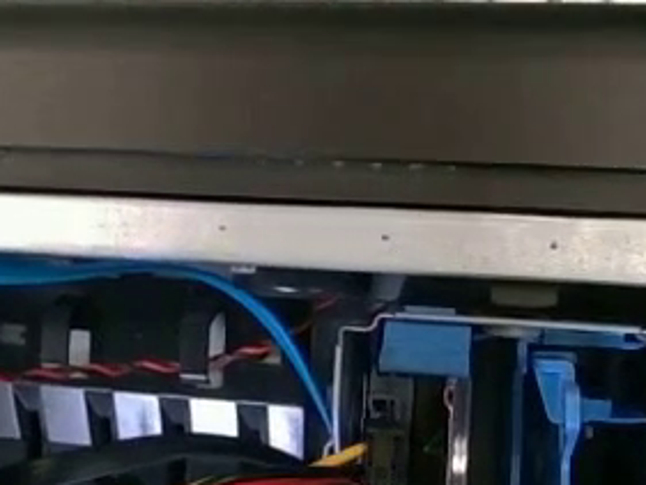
Which is the far one, the point at (267,205) or the point at (254,309)? -> the point at (254,309)
Out of the point at (136,293) and the point at (341,212), which is closer in? -> the point at (341,212)
What depth would a depth sensor at the camera report for the point at (401,231)? -> 15.5 cm
Distance between the point at (380,329) and the point at (254,309) please -> 4.8 cm
Find the depth of the point at (343,341). -> 17.0 cm
Check: the point at (380,329) nearer than 22 cm to camera? Reply YES or NO. -> YES
